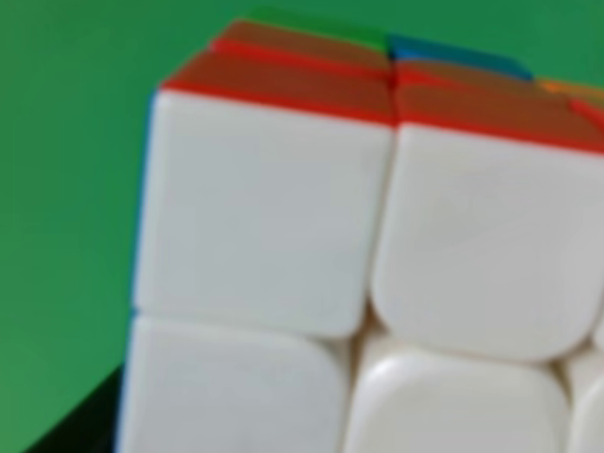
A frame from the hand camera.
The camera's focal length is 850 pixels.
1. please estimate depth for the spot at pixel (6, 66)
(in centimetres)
35.2 cm
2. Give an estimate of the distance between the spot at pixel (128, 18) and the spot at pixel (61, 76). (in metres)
0.035 m
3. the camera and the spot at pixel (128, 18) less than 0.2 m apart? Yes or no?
no
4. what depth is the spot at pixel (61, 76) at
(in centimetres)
34.6 cm
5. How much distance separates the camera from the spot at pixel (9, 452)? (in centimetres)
31.6 cm
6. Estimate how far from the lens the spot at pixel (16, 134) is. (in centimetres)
34.4 cm
